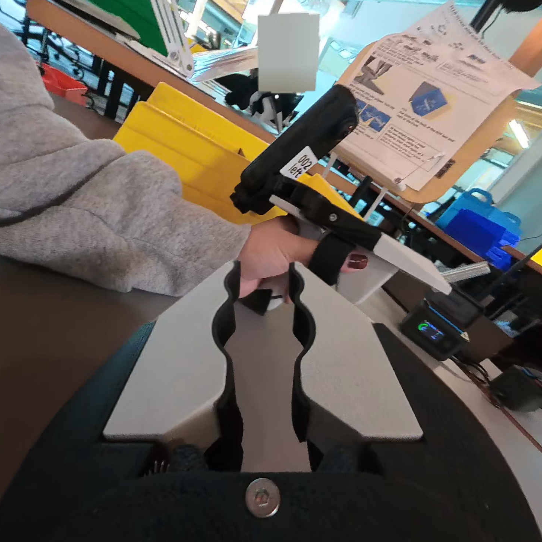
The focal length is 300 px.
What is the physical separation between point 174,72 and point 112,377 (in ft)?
2.038

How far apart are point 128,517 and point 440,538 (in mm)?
49

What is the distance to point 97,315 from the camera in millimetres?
188

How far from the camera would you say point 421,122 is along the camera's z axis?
1.987ft

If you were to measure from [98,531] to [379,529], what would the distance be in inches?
1.72

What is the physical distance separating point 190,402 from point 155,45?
103.1 cm

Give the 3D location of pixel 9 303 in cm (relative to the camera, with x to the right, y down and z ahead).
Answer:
(-14.8, 1.9, 16.4)

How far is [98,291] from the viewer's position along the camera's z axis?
0.203m

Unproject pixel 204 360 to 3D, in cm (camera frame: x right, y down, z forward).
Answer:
(-1.9, 2.5, 8.0)

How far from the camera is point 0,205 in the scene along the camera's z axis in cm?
17.2

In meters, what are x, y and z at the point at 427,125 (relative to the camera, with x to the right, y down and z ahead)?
(0.296, -0.274, 0.601)

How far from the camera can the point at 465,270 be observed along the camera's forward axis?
22.1 cm

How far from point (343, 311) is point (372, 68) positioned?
2.401 feet

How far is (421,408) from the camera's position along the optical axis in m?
0.067

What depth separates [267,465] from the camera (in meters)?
0.166

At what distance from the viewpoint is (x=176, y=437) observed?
6.1 centimetres

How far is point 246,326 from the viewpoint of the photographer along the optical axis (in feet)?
0.856
